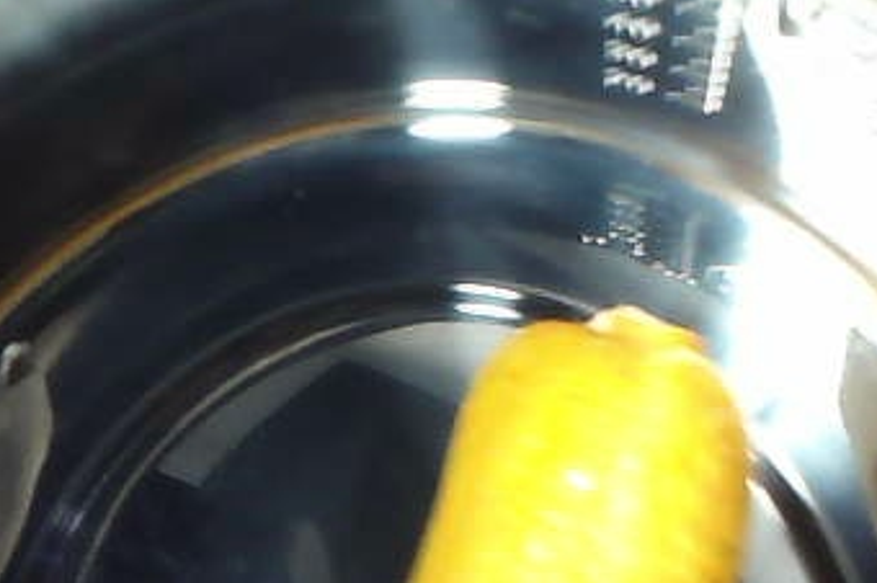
Q: Does the corn lie on the left-hand or right-hand side of the gripper?
A: right
Q: camera image wise should i go up or down to be aiming at the corn
A: down
